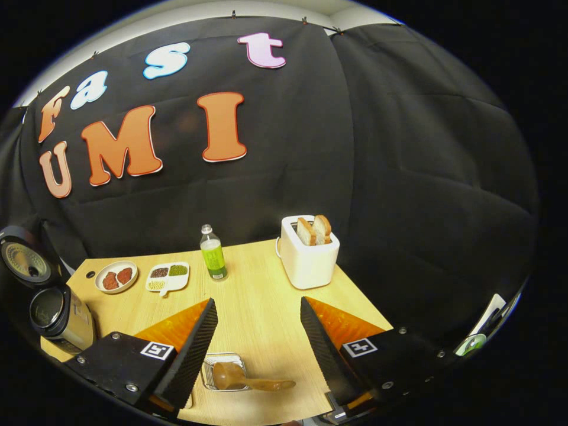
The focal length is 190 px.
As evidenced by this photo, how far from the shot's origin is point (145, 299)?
1.367ft

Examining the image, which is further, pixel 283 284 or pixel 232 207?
pixel 232 207

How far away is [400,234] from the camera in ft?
2.156

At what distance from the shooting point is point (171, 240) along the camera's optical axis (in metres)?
0.699

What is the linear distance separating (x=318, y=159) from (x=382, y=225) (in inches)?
16.34

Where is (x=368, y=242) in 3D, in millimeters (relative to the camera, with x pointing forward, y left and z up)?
(816, -398, -153)

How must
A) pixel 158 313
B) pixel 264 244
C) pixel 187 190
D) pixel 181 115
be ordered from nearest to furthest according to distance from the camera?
pixel 158 313
pixel 181 115
pixel 187 190
pixel 264 244

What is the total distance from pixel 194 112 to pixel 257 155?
30.6 centimetres

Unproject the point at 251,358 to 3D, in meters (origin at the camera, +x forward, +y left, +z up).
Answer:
(0.282, 0.053, -0.348)

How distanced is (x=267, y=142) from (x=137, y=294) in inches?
30.58

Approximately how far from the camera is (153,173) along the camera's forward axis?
1.866ft

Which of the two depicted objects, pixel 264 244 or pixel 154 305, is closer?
pixel 154 305

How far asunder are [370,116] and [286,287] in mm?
810

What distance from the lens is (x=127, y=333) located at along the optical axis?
269 millimetres

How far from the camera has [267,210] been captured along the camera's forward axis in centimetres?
79.0

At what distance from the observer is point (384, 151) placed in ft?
2.150

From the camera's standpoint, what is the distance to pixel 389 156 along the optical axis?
2.103 feet

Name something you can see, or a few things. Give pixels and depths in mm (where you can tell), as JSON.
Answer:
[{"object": "divided dish", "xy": [167, 277], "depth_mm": 515}, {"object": "wire chopstick holder", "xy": [218, 361]}, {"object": "white toaster", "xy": [309, 258], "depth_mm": 449}, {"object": "green bottle", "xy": [213, 255], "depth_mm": 497}, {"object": "rice cooker", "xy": [60, 322]}, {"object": "wooden spoon", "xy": [246, 381]}]
